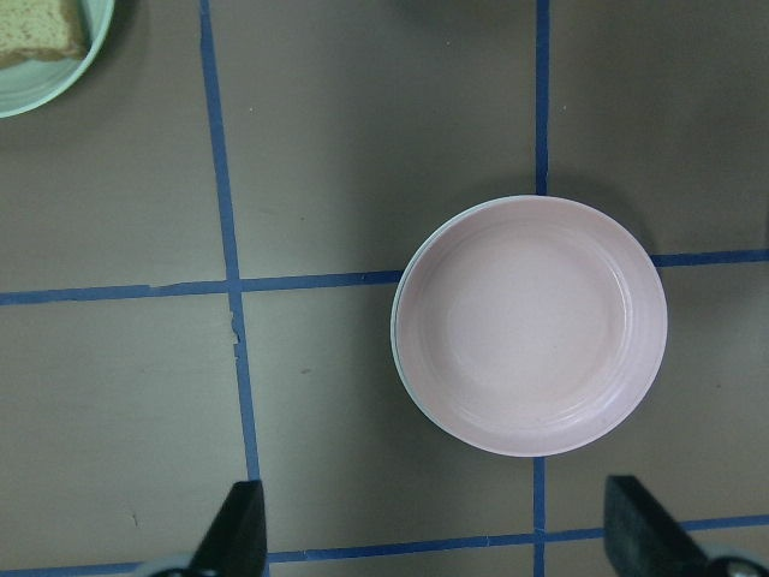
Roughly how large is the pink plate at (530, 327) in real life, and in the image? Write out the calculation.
Physical size ≈ 21.9 cm
Edge pixels: (392, 326), (666, 326)
Apparent size = 666 − 392 = 274 px
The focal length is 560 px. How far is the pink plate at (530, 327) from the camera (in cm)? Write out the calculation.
Distance from the camera = focal length × physical size / apparent size = 560 × 21.9 / 274 = 44.8 cm
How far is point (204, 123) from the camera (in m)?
0.412
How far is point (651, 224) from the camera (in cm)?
44.0
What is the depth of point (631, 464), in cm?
48.1
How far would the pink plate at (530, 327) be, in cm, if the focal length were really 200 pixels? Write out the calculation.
Distance from the camera = focal length × physical size / apparent size = 200 × 21.9 / 274 = 16.0 cm
